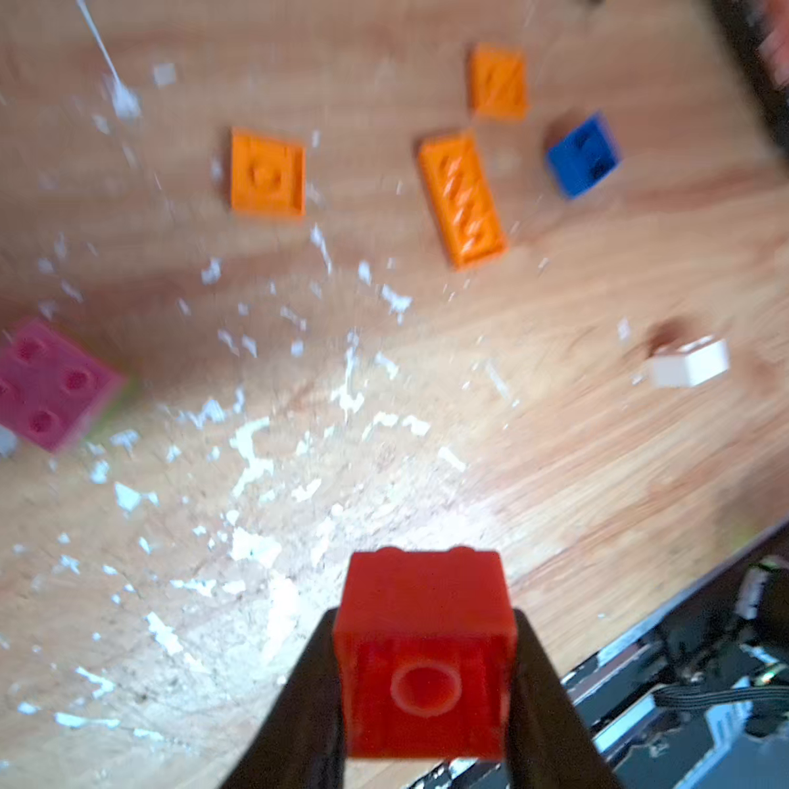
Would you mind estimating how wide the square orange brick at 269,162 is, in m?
0.033 meters.

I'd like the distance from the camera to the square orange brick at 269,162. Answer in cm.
20.8 centimeters.

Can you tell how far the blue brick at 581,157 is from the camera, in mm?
264 millimeters.

